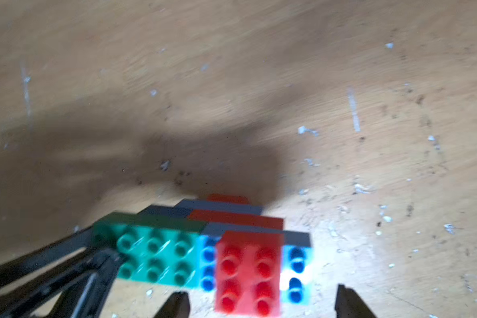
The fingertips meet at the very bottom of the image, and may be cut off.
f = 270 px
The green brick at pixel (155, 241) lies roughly 7.7 centimeters from the fingertips.
